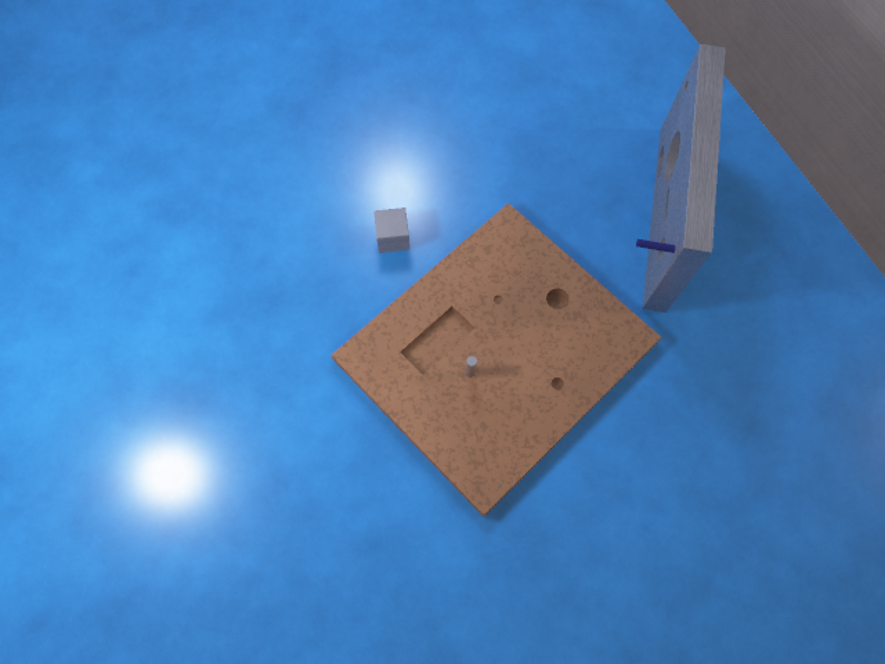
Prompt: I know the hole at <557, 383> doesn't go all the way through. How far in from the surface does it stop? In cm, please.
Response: 0.5 centimeters

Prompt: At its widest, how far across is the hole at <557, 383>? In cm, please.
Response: 1.1 centimeters

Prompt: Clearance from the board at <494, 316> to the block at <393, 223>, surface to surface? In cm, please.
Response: 3.2 centimeters

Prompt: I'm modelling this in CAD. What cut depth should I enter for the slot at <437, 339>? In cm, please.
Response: 0.7 centimeters

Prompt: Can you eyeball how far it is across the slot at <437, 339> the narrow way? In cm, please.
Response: 2.8 centimeters

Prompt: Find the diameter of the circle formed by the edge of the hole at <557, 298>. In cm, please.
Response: 2.0 centimeters

